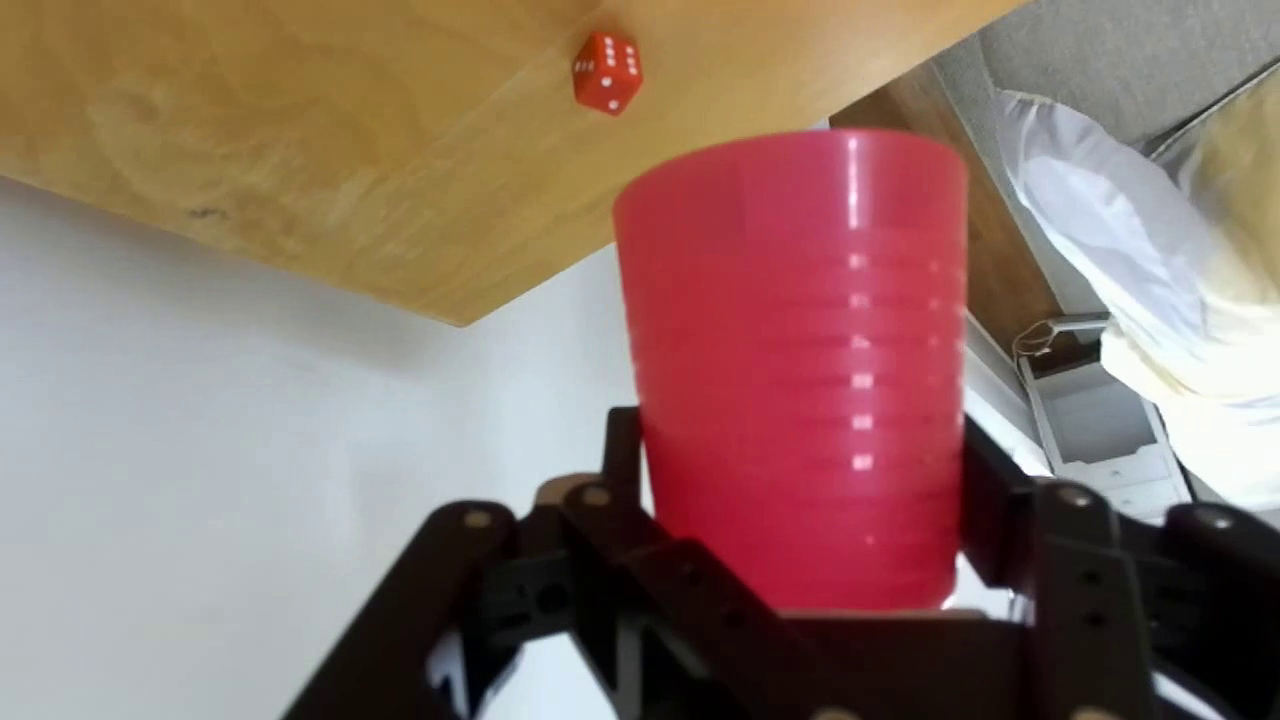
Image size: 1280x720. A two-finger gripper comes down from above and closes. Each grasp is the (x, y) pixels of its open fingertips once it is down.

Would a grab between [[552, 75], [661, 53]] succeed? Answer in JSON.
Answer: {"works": true}

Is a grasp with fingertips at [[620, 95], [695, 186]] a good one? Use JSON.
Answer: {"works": false, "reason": "misses"}

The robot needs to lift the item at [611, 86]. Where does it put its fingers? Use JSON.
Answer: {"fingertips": [[544, 46], [661, 81]]}

